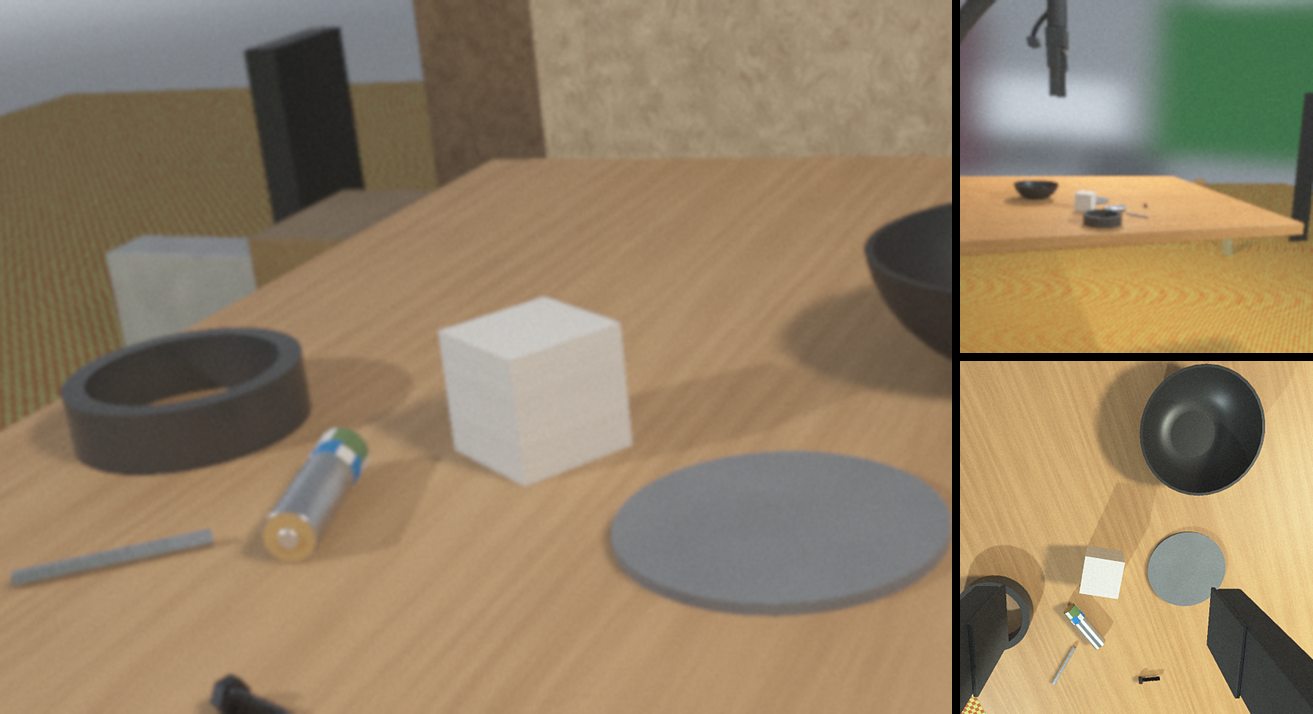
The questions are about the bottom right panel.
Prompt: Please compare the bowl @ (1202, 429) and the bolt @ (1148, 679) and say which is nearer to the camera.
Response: Closer: the bowl

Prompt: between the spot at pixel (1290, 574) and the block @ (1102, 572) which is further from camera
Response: Probably the spot at pixel (1290, 574).

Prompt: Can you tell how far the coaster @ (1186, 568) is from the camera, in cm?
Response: It's about 44.1 centimeters away.

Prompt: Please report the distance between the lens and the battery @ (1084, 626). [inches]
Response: Maybe 17.1 inches.

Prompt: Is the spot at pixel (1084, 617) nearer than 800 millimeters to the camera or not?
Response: yep

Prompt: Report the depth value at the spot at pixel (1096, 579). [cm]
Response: Somewhere near 39.0 centimeters.

